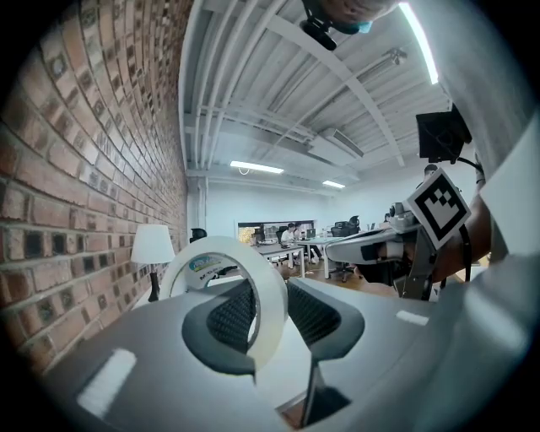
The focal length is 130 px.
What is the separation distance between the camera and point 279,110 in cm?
176.7

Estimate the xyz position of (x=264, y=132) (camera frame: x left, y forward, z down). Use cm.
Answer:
(9.7, 221.8, -162.6)

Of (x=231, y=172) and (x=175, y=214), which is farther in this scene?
(x=231, y=172)

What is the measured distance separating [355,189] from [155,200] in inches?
217.45

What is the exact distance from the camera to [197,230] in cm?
183.3

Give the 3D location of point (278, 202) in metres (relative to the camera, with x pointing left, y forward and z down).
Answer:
(-0.294, 4.379, -0.437)

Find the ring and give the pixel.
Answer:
(222,247)

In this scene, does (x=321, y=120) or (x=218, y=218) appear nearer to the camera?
(x=321, y=120)

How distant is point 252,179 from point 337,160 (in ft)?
7.54

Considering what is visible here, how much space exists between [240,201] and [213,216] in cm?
92.7

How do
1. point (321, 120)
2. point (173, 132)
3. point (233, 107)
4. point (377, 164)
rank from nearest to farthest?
point (173, 132) < point (233, 107) < point (321, 120) < point (377, 164)

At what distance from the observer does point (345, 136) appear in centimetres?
208.1

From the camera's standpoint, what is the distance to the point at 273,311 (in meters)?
0.08

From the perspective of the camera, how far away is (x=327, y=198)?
5.17 meters

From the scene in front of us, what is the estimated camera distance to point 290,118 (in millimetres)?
1952

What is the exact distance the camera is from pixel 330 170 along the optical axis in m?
3.55

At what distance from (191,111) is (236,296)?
8.491ft

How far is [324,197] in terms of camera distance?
5.23m
